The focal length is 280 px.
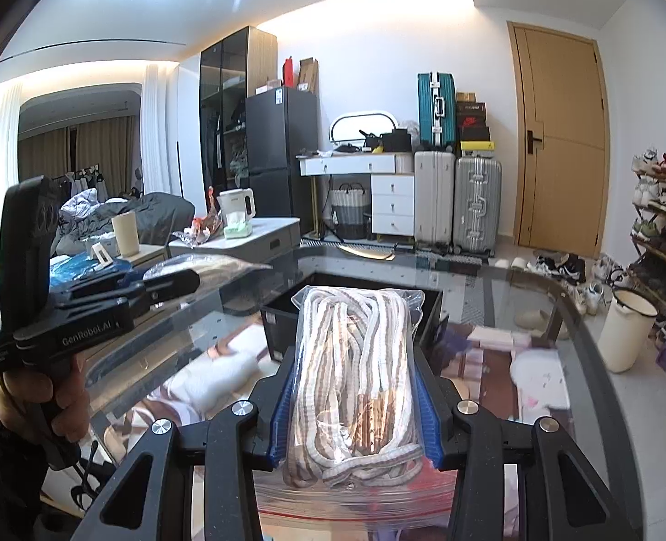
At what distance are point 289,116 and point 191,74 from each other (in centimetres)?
174.5

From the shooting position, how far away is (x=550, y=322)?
347 millimetres

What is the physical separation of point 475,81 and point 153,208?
2814 mm

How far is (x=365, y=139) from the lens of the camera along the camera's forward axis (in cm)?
227.3

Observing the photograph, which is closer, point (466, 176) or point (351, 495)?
point (351, 495)

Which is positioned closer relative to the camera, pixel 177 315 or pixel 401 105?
pixel 177 315

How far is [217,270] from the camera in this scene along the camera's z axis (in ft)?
0.671

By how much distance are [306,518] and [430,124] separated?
2.202 m

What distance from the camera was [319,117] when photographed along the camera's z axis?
2.568 meters

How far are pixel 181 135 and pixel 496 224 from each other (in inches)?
140.70

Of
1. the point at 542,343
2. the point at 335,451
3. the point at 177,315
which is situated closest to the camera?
the point at 335,451

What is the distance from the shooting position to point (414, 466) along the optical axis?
2.92 inches

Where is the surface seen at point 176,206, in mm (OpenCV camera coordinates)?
(-1194, -493, 1864)

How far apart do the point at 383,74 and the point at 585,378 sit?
9.022 feet

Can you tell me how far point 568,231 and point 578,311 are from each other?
89.56 inches

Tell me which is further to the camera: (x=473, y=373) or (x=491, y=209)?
(x=491, y=209)

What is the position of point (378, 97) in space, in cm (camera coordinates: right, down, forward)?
(39.2, -161.1, 224.2)

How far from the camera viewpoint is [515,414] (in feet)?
0.678

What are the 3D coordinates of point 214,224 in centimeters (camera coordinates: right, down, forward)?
(-64.1, -25.4, 141.8)

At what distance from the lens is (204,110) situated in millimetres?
2662

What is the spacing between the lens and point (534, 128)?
5.645 feet

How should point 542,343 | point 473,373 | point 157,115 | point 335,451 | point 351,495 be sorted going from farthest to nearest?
1. point 157,115
2. point 542,343
3. point 473,373
4. point 351,495
5. point 335,451

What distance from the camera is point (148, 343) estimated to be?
0.363m
